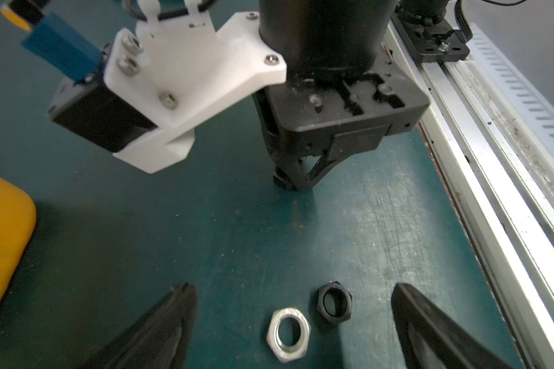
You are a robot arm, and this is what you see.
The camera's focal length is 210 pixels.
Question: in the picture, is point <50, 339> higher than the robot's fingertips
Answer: no

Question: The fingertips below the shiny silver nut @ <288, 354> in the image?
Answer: no

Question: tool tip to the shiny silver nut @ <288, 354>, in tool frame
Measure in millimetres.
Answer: left 3 mm, down 48 mm, back 0 mm

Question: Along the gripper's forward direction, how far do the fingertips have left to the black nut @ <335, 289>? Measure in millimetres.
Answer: roughly 26 mm

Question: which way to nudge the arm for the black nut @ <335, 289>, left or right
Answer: right

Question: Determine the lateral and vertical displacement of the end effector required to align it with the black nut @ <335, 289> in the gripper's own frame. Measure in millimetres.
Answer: right 26 mm, down 32 mm

